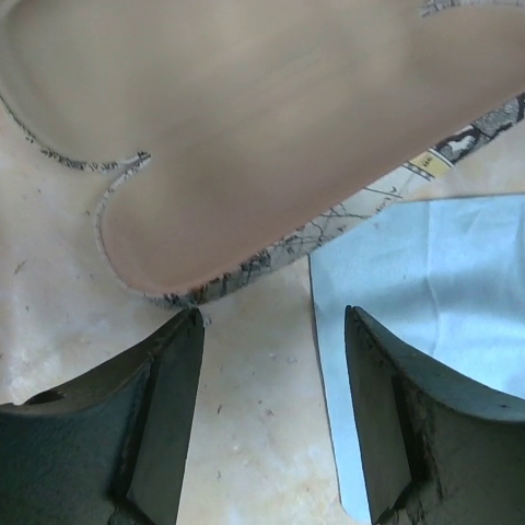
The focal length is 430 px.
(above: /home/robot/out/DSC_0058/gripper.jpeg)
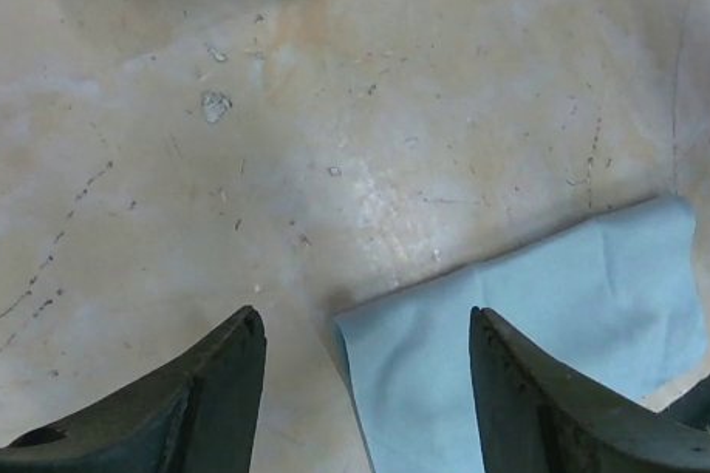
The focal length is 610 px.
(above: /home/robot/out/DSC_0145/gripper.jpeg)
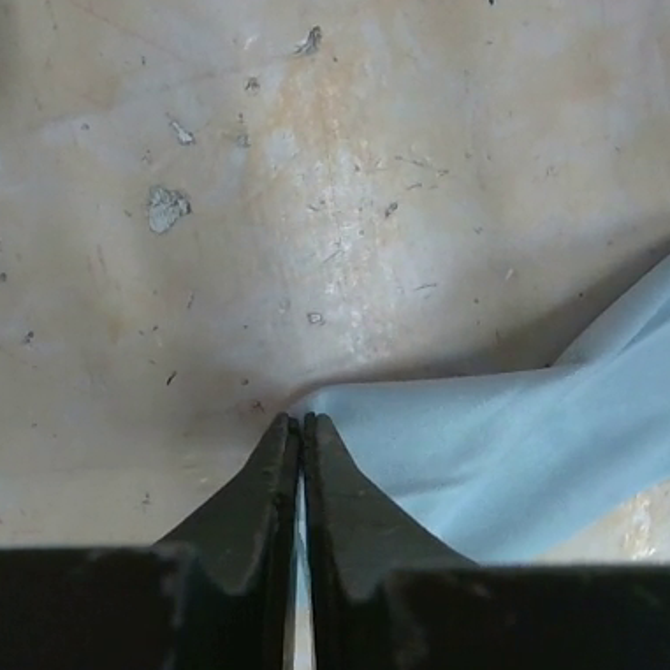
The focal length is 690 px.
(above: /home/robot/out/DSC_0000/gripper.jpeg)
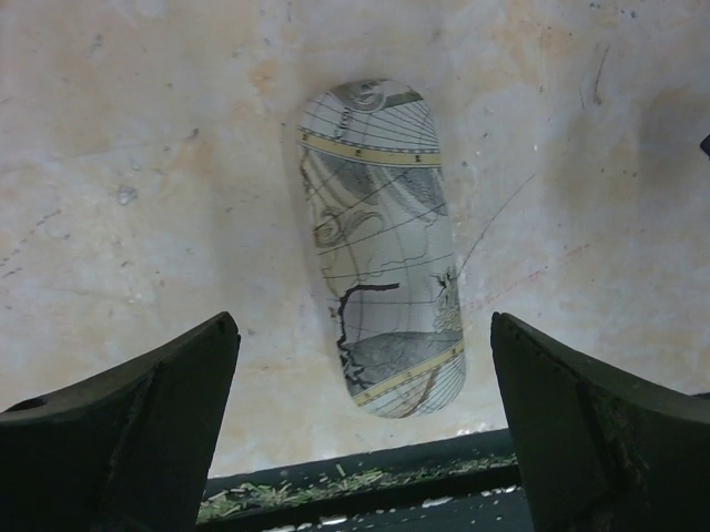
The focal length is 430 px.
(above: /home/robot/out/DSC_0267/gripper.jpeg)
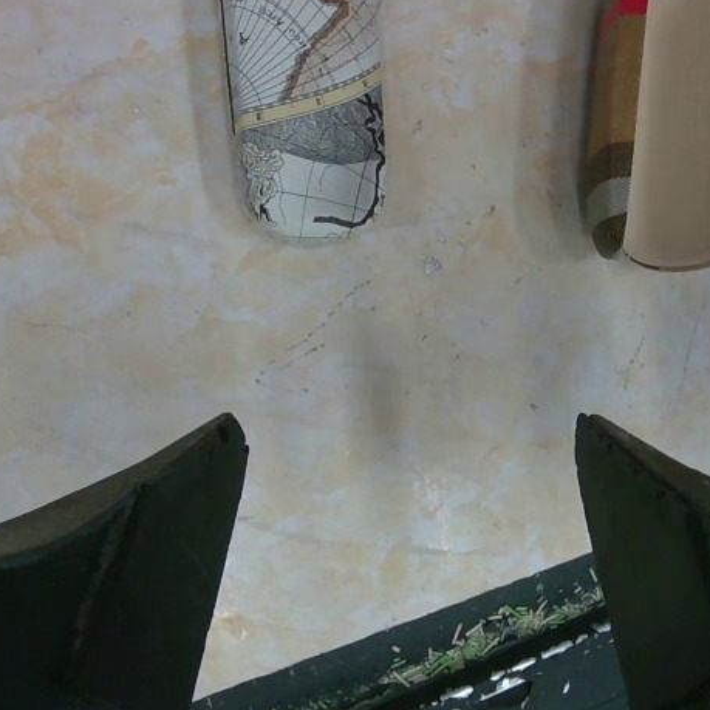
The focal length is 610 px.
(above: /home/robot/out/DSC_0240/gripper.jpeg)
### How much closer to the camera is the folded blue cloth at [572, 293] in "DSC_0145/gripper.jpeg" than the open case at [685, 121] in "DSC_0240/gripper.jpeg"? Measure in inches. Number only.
4

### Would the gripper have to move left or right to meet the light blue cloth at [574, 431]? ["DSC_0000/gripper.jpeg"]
right

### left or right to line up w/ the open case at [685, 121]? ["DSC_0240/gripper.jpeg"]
right

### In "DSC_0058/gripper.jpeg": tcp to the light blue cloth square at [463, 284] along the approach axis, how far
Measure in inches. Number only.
1

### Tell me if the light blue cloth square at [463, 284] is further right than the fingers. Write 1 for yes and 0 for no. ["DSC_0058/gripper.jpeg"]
1

